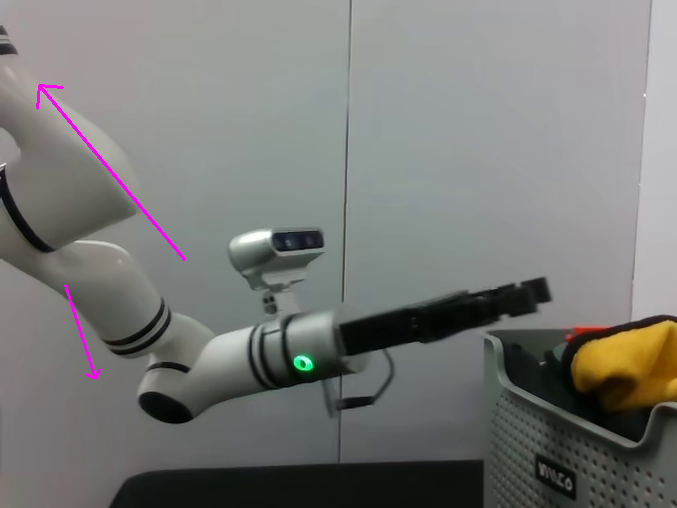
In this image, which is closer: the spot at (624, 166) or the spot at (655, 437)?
The spot at (655, 437)
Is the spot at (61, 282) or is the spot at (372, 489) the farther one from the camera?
The spot at (372, 489)
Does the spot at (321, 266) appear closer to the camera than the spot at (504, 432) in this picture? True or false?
False
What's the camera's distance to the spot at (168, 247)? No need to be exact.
Approximately 753 millimetres
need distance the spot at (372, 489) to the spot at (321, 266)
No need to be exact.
Approximately 268 millimetres
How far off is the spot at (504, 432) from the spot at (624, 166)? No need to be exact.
Approximately 440 millimetres
